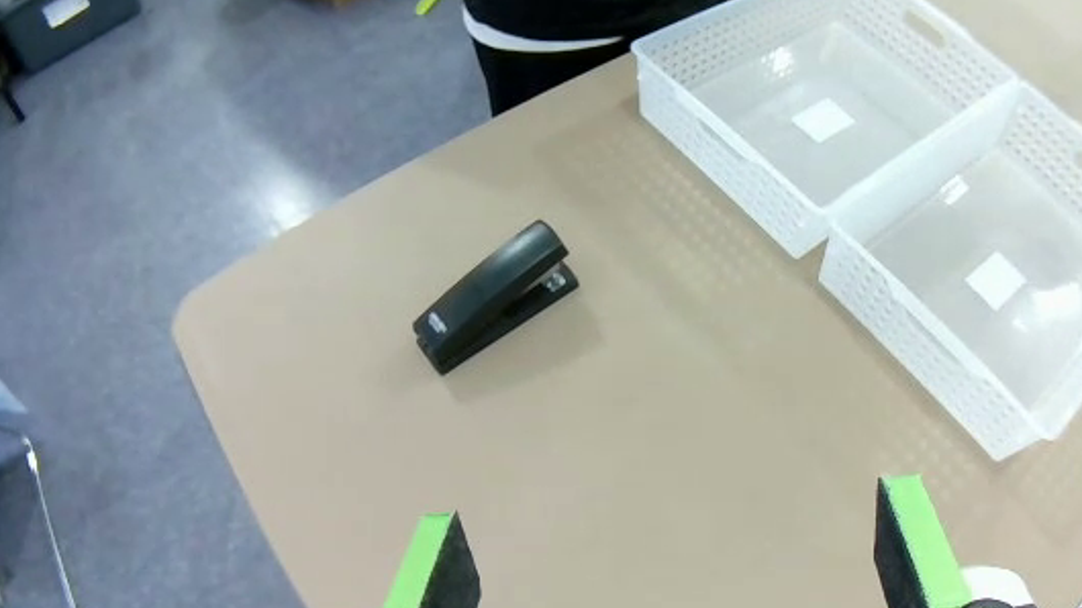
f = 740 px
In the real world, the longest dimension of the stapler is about 11.5 cm.
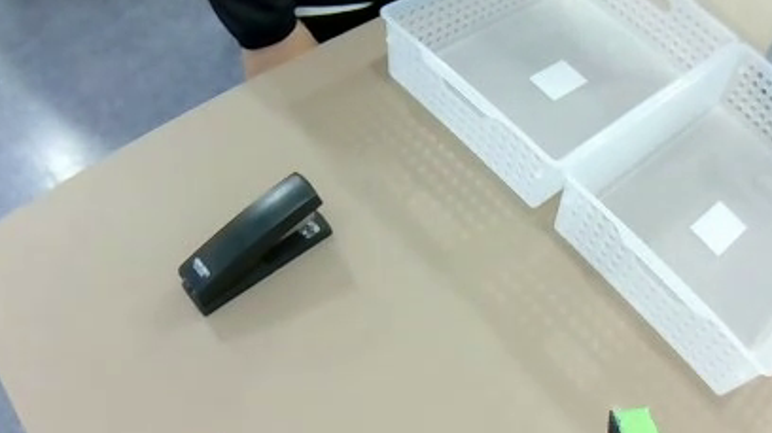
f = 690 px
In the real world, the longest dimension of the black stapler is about 11.6 cm.
